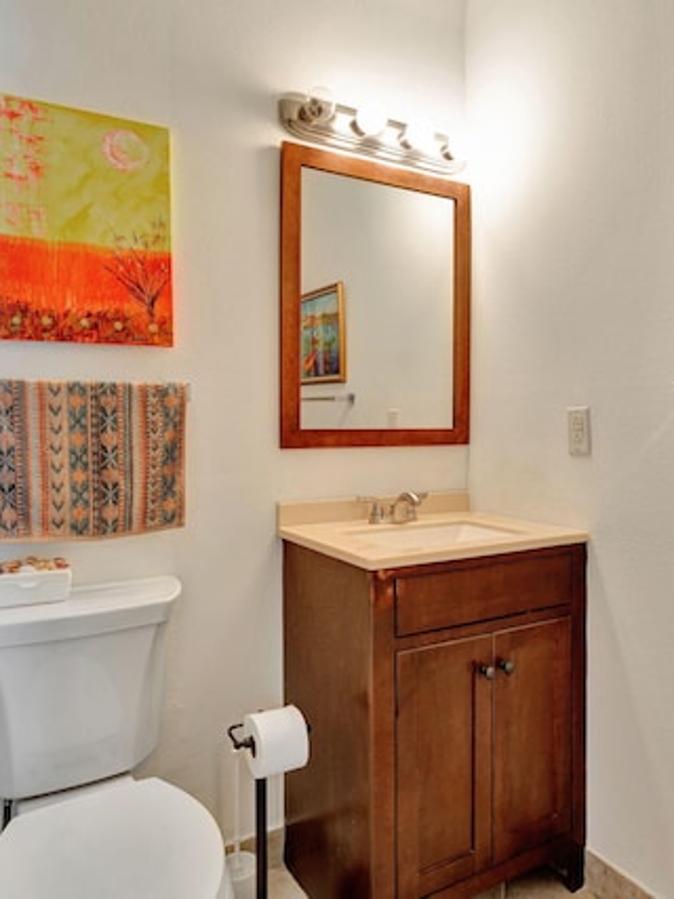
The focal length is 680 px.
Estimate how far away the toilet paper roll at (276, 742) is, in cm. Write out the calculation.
Opposite edges: (275, 708), (275, 776)
Actual size ≈ 14.5 cm
Size in the image = 776 - 708 = 68 px
Depth = focal length × actual size / size in the image = 680 × 14.5 / 68 = 145.0 cm
